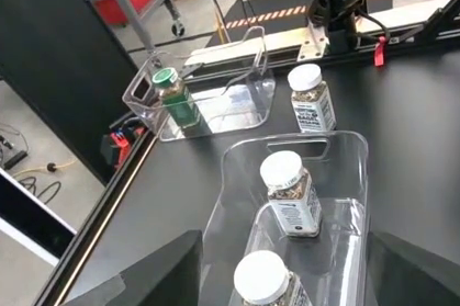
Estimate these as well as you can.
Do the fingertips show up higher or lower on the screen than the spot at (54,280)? higher
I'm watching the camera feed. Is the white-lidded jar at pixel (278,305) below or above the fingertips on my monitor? below
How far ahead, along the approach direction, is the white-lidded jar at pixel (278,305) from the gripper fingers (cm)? 14.8 centimeters
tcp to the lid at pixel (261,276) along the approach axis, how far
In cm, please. 15.5 centimeters
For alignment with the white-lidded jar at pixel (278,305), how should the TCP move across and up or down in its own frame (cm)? right: 1.0 centimeters; down: 14.3 centimeters
